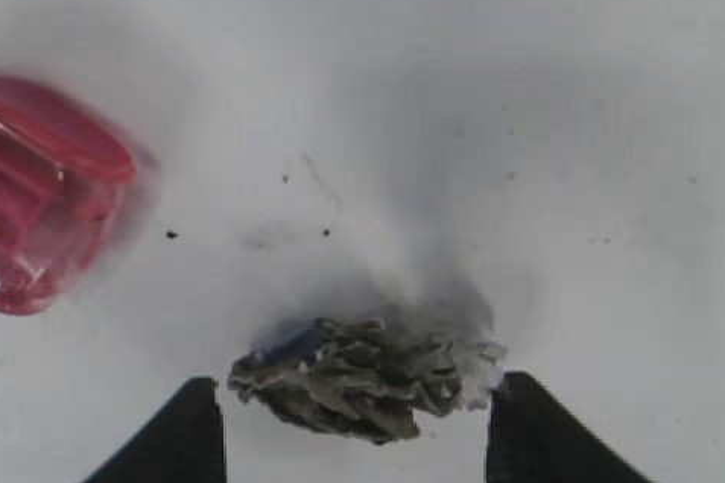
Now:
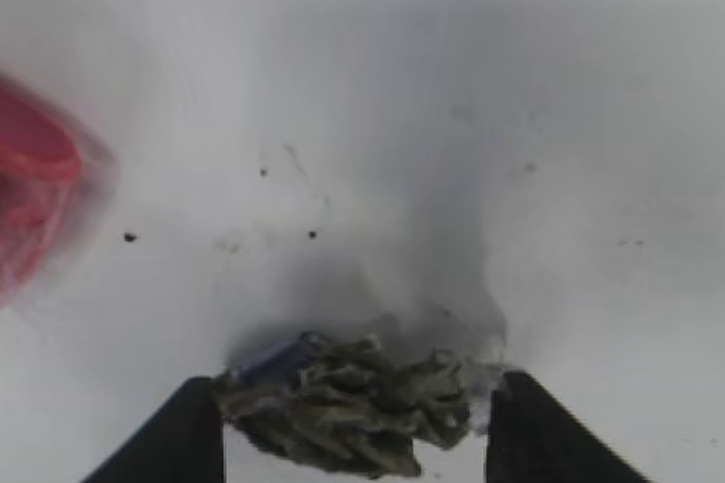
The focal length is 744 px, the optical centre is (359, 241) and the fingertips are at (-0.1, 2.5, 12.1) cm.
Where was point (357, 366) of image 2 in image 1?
[365, 343]
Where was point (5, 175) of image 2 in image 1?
[74, 175]
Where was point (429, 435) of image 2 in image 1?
[426, 403]
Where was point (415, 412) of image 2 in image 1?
[414, 383]
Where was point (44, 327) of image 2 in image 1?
[95, 313]
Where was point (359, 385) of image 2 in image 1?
[366, 359]
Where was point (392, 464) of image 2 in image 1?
[395, 426]
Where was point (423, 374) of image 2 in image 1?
[421, 354]
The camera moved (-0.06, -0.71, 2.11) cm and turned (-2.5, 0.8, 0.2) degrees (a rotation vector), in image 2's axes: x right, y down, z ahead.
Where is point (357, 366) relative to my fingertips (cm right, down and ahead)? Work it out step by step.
Match in image 1: (365, 343)
Lens distortion: small
Corrected for the turn = (365, 343) rotated by (2.5, -0.8, -0.2) degrees = (355, 310)
Disparity in y = 310 − 366 = -56 px
Pixels from centre = 310 − 241 = 69 px
Depth = (focal length × move down − pixels from centre × move ahead) ÷ disparity = (744 × (-0.71) − 69 × 2.11) ÷ (-56) = (-528.24 − 145.59) ÷ (-56) = -673.83 ÷ (-56) = 12.0 cm
Right of the camera = (x − centre x) × depth ÷ focal length = (357 − 359) × 12.0 ÷ 744 = 0.0 cm
Down from the camera = (y − centre y) × depth ÷ focal length = (366 − 241) × 12.0 ÷ 744 = 2.0 cm
Offset = (right, down, depth) − fingertips = (0.0, 2.0, 12.0) − (-0.1, 2.5, 12.1) = (0.1, -0.5, -0.1) cm
Between the fingers? yes
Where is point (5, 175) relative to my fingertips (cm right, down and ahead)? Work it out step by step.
Match in image 1: (74, 175)
Lens distortion: small
Corrected for the turn = (74, 175) rotated by (2.5, -0.8, -0.2) degrees = (60, 143)
Disparity in x = 60 − 5 = 55 px
Pixels from centre = 60 − 359 = -299 px
Depth = (focal length × move right − pixels from centre × move ahead) ÷ disparity = (744 × (-0.06) − (-299) × 2.11) ÷ 55 = (-44.64 − (-630.89)) ÷ 55 = 586.25 ÷ 55 = 10.7 cm
Right of the camera = (x − centre x) × depth ÷ focal length = (5 − 359) × 10.7 ÷ 744 = -5.1 cm
Down from the camera = (y − centre y) × depth ÷ focal length = (175 − 241) × 10.7 ÷ 744 = -0.9 cm
Offset = (right, down, depth) − fingertips = (-5.1, -0.9, 10.7) − (-0.1, 2.5, 12.1) = (-5.0, -3.4, -1.4) cm
Between the fingers? no
